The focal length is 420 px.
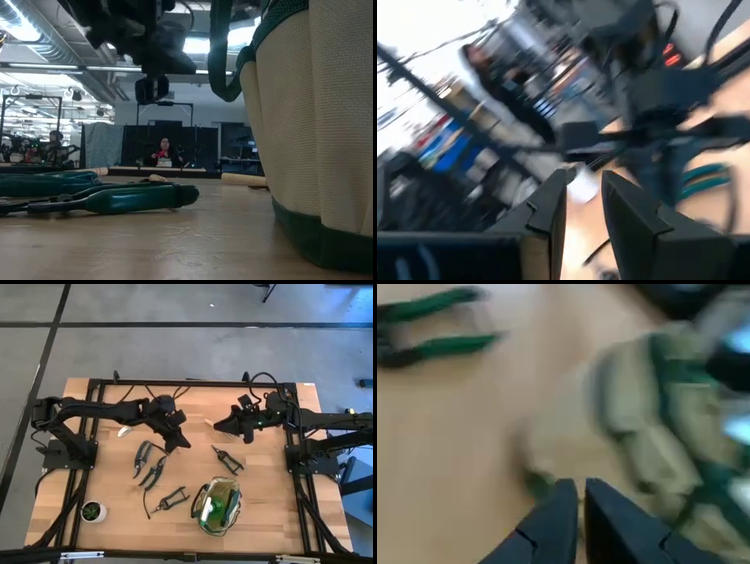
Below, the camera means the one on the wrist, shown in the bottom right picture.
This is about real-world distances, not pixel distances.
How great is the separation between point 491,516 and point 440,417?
3.14 inches

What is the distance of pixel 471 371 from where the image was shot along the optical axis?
329 mm

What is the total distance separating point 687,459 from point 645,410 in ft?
0.13

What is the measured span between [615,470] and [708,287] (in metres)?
0.41

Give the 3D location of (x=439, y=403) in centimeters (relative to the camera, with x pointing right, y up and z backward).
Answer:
(-9.0, 1.5, -29.7)

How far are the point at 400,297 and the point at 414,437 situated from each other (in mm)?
108

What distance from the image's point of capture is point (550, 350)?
1.351 ft

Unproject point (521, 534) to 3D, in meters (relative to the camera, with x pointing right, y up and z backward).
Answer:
(-0.007, -0.019, -0.072)

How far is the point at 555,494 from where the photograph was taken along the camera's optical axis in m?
0.09

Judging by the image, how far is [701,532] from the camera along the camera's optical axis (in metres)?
0.27

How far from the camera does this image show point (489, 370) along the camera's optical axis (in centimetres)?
34.3

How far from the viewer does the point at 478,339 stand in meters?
0.33

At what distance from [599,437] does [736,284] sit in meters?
0.41

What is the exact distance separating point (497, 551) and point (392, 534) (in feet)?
0.67

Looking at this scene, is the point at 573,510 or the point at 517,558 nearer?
the point at 517,558

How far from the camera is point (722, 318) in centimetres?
58.7

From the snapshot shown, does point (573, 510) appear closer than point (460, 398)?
Yes

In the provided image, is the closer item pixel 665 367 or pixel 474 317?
pixel 665 367

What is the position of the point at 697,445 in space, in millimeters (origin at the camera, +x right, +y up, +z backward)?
(87, -14, -277)

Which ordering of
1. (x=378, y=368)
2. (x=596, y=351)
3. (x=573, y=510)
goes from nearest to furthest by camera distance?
(x=573, y=510), (x=378, y=368), (x=596, y=351)

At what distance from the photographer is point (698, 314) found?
2.025 ft

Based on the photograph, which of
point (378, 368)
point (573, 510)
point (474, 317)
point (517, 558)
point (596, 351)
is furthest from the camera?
point (596, 351)

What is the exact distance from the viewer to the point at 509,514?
0.31m
